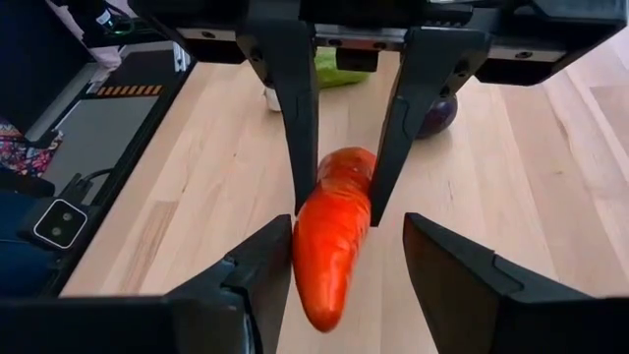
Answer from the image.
Relative to where the gripper currently aims, the orange carrot seen at x=335, y=212 lies 0.003 m left and 0.011 m up.
